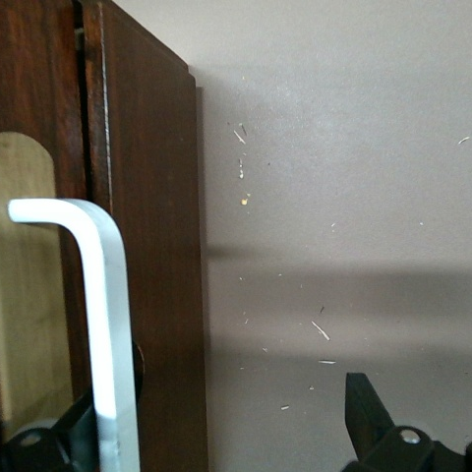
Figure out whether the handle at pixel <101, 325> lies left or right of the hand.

left

